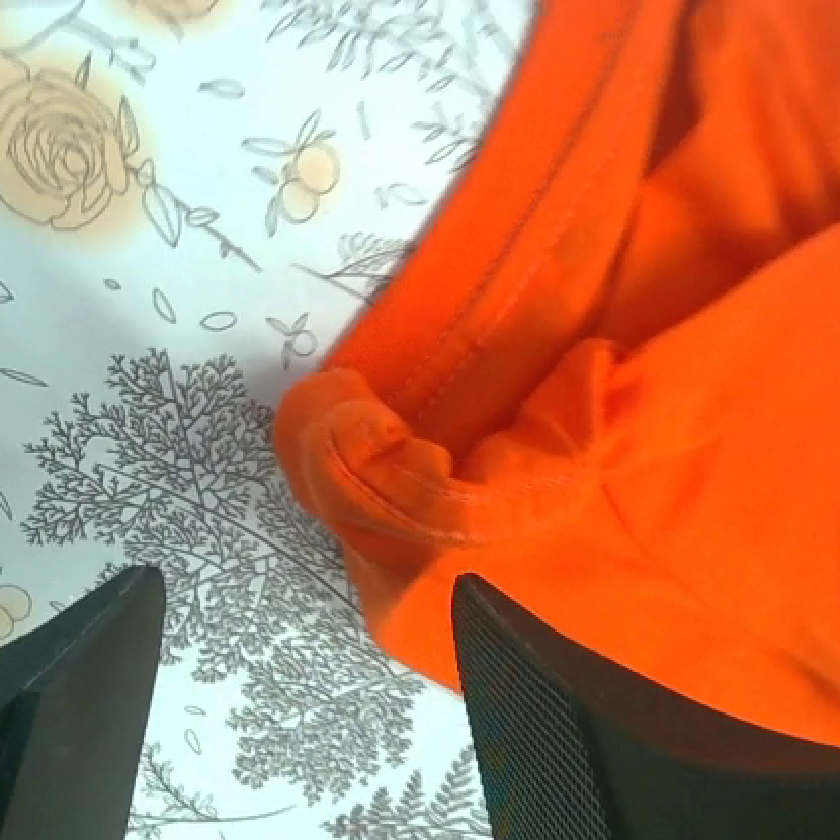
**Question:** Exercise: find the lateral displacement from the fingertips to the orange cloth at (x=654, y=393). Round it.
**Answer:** Looks like 8 cm to the right.

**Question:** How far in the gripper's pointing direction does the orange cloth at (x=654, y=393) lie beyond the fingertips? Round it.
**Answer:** The orange cloth at (x=654, y=393): 5 cm.

